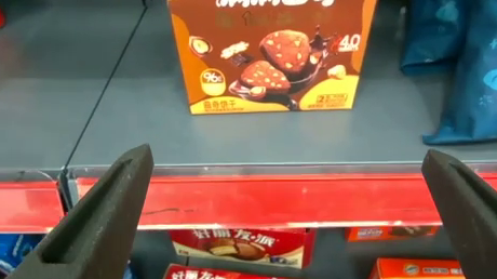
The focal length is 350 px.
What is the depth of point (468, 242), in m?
0.093
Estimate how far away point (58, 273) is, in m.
0.070
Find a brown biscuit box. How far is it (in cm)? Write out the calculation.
Pixel: (272, 28)
Edge pixels: (176, 44), (366, 44)
Size in pixels = 366 − 176 = 190 px
Actual size ≈ 12.8 cm
Depth = focal length × actual size / size in pixels = 350 × 12.8 / 190 = 23.6 cm
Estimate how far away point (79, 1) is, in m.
0.449
